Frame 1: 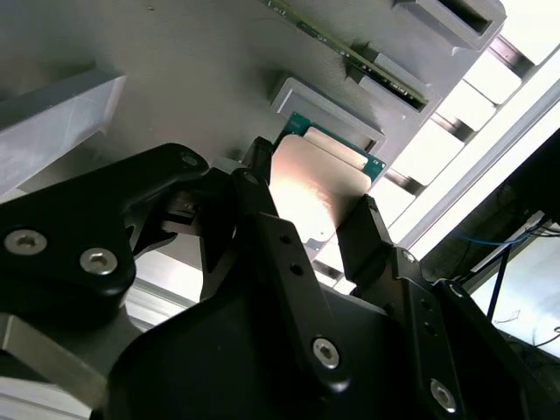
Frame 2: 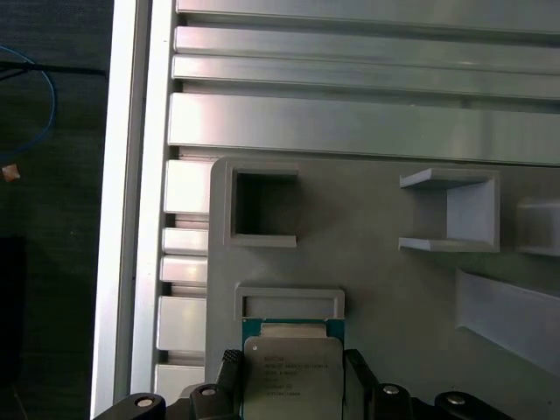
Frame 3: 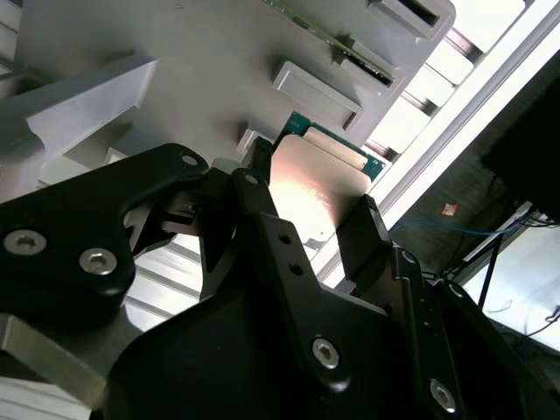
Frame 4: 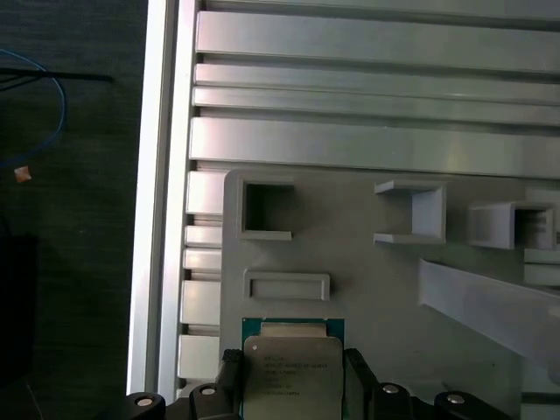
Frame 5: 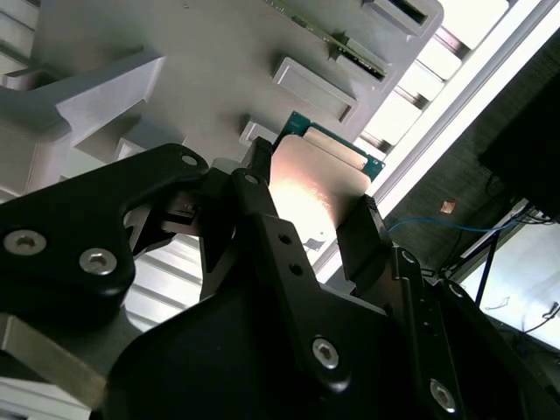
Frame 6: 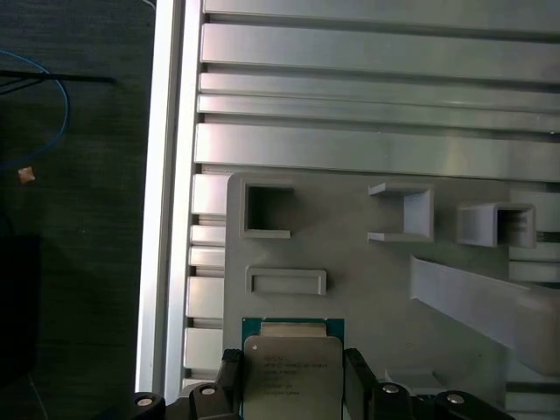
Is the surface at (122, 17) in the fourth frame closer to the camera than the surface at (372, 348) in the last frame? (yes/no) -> no
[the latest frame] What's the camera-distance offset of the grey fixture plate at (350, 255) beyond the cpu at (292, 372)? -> approx. 12.2 cm
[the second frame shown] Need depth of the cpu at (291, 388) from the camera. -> approx. 13.6 cm
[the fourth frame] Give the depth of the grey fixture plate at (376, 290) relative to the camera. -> approx. 24.5 cm
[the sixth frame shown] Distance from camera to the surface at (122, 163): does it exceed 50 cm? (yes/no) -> yes
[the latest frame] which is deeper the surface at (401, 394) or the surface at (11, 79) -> the surface at (11, 79)
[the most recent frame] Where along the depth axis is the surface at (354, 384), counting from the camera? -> approx. 12.4 cm
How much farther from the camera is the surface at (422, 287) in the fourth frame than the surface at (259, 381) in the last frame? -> 10.3 cm
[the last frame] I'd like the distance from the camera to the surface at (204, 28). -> approx. 26.9 cm
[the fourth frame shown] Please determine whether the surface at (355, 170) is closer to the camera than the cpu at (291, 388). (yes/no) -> no
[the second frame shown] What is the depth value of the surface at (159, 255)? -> approx. 20.2 cm
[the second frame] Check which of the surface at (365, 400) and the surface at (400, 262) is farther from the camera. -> the surface at (400, 262)
